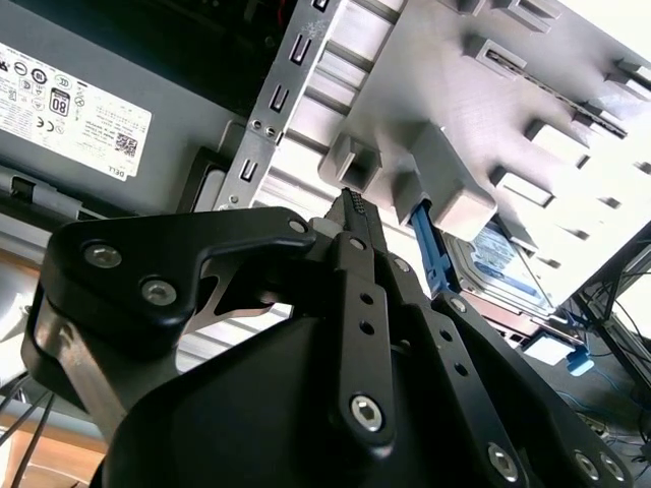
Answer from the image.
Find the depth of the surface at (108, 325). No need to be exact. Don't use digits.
Seventy millimetres.
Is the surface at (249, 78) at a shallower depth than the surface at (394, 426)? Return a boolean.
False
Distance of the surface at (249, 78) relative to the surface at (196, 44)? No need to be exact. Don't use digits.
Forty-five millimetres.
